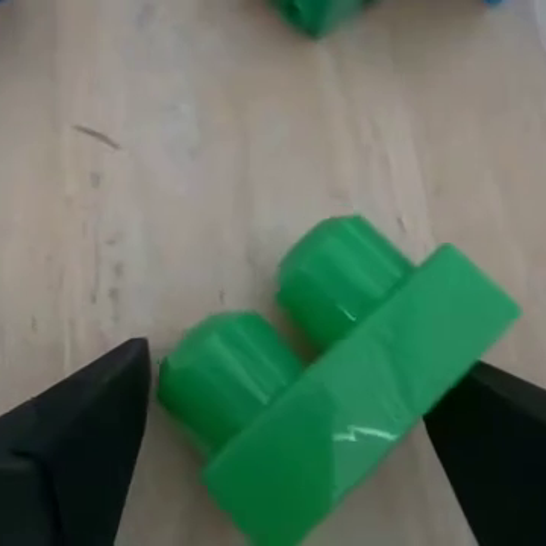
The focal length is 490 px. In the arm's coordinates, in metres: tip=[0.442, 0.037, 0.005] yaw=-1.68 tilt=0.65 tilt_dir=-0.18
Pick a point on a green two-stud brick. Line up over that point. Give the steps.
Green two-stud brick: at (338, 378)
Spot straight below the gripper: (282, 358)
Gap right in the picture ≈ 0.006 m
Gap up in the picture ≈ -0.006 m
Picture right, in the arm's axes = (cos(yaw), sin(yaw)) = (cos(-1.68), sin(-1.68)) = (-0.109, -0.994)
Picture up, in the arm's axes = (-sin(yaw), cos(yaw)) = (0.994, -0.109)
Move = gap right × picture right + gap up × picture up = 0.006 × (-0.109, -0.994) + (-0.006) × (0.994, -0.109) = (-0.007, -0.005) m
Target = tip + move = (0.442, 0.037) + (-0.007, -0.005) = (0.435, 0.032) m
Length of the move = √((-0.007)² + (-0.005)²) = 0.009 m
Lined up to begin with (within 0.02 m)? 0.009 < 0.02, so yes
